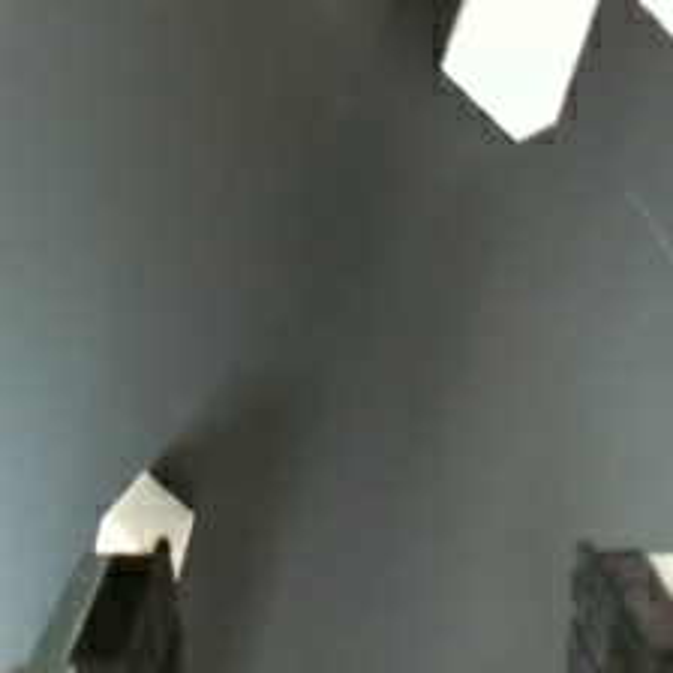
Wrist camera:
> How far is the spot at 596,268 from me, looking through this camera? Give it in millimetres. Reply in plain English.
The camera is 168 mm from the spot at 596,268.
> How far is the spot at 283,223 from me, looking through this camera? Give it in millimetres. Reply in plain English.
The camera is 170 mm from the spot at 283,223.
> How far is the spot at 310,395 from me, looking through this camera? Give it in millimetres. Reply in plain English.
The camera is 174 mm from the spot at 310,395.
